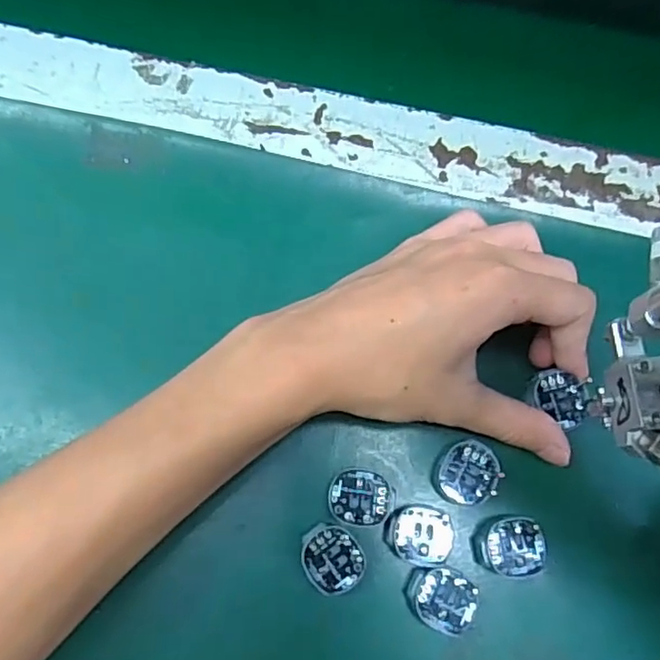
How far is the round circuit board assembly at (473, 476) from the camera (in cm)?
26.2
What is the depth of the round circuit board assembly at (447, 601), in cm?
24.8
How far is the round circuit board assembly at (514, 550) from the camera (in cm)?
25.5
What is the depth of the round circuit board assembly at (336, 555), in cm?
25.1
